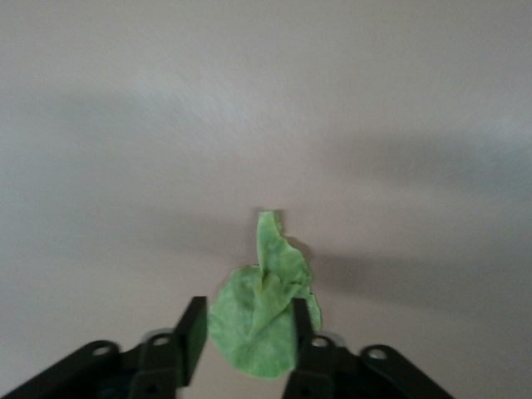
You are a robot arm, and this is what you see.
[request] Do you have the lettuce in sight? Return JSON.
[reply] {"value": true}
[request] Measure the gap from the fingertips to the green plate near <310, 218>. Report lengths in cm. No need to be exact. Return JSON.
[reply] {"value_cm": null}
